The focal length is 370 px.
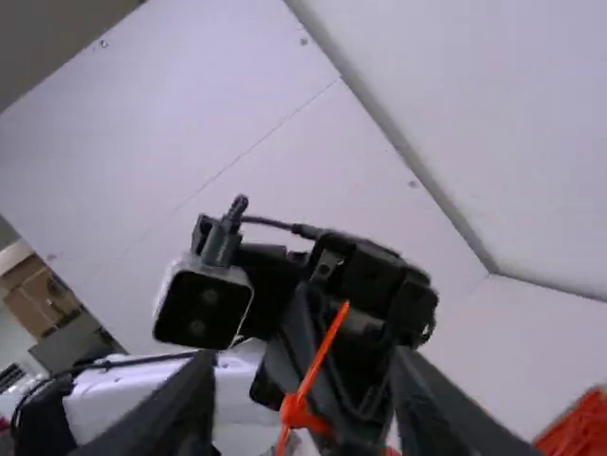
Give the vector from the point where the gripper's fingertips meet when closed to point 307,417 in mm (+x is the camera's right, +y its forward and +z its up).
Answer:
(0, 32, -29)

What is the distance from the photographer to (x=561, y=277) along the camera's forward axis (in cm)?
72.0

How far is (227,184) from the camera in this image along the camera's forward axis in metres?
0.831

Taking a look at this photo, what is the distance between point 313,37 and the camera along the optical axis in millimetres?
852

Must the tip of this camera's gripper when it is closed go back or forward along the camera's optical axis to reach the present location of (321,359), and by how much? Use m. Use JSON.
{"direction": "forward", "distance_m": 0.050}

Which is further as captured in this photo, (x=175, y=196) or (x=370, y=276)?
(x=175, y=196)

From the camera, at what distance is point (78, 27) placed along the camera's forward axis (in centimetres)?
79.8

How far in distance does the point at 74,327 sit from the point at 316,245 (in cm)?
182.8

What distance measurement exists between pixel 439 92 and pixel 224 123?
45.0 centimetres

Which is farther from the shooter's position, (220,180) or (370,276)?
(220,180)

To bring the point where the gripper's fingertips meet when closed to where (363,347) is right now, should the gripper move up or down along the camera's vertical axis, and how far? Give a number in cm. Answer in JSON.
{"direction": "down", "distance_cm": 1.9}

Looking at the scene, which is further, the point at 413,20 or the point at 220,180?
the point at 220,180

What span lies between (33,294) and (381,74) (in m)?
2.684

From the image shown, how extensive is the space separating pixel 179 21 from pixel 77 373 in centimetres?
75.2

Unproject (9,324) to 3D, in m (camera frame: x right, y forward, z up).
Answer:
(-2.361, 2.939, -0.734)

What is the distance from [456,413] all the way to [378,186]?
32.87 inches

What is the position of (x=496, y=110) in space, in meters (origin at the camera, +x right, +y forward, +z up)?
(0.304, 0.585, 0.192)

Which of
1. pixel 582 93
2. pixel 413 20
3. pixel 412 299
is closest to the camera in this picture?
pixel 412 299

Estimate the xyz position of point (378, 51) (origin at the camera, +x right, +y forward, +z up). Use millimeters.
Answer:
(149, 742, 362)

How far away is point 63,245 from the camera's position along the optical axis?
0.794m

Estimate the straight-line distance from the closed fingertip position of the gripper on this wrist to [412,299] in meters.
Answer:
0.102

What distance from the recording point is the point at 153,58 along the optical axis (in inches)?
31.38

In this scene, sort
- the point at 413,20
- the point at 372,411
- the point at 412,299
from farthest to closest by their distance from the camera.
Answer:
the point at 413,20 > the point at 412,299 > the point at 372,411

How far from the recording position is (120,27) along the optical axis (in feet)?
2.580

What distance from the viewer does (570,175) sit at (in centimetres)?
54.3

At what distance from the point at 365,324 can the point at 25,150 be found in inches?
34.97

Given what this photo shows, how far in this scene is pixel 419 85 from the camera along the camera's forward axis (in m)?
0.706
